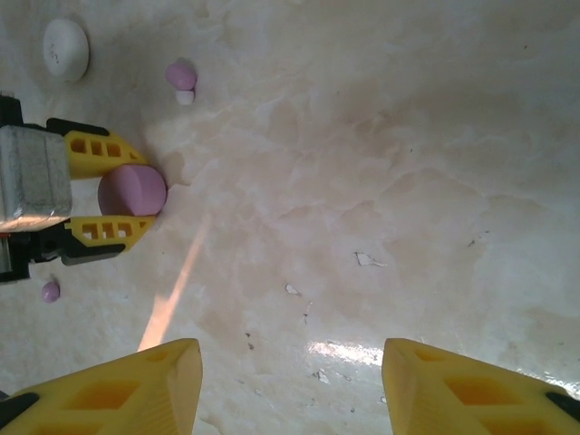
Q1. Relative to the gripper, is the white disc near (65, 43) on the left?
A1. Yes

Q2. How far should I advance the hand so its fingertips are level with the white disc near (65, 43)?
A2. About 256 millimetres.

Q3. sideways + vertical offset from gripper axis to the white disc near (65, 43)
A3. Left by 184 millimetres and up by 78 millimetres.

